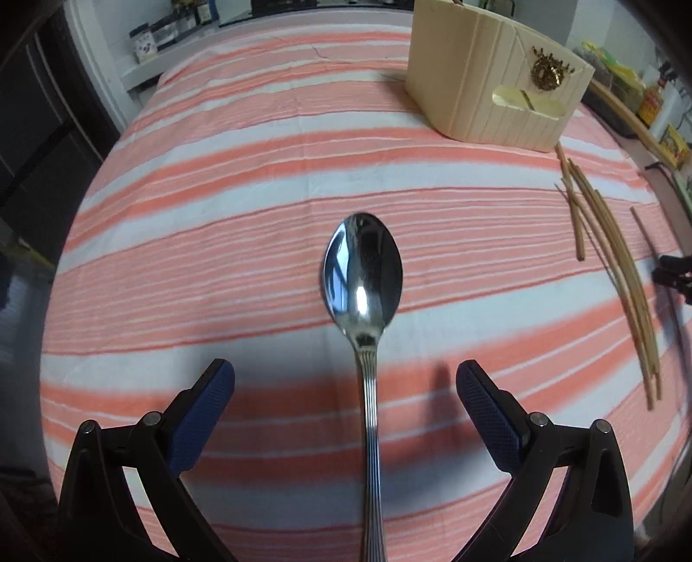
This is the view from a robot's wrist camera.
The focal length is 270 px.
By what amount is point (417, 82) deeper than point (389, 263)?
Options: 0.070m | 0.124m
0.070m
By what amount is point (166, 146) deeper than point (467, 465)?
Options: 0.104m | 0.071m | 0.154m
0.104m
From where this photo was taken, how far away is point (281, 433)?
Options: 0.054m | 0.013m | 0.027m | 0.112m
0.112m
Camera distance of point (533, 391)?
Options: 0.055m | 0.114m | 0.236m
0.114m
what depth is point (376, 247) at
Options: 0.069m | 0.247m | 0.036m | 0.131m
0.131m
